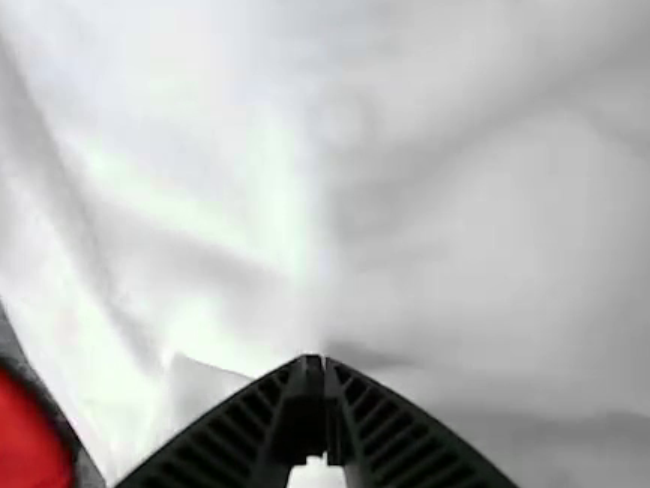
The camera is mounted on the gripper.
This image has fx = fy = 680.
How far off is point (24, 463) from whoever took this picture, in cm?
16.6 cm or so.
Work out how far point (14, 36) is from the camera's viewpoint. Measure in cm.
About 11.7 cm.
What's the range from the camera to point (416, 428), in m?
I'd say 0.103 m.
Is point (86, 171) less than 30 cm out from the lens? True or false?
true
